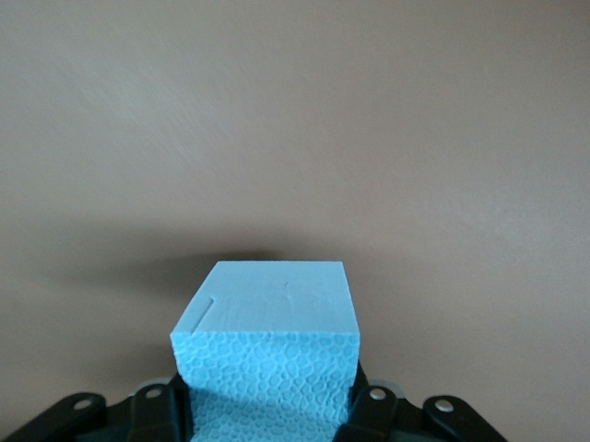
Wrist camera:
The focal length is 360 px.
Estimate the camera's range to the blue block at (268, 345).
approx. 5.1 inches
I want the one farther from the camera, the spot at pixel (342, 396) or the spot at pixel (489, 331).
the spot at pixel (489, 331)
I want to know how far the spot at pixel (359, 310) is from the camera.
approx. 8.1 inches
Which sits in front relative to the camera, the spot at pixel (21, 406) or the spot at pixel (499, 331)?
the spot at pixel (21, 406)
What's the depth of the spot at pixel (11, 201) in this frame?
approx. 6.4 inches
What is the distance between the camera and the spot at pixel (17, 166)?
approx. 6.3 inches
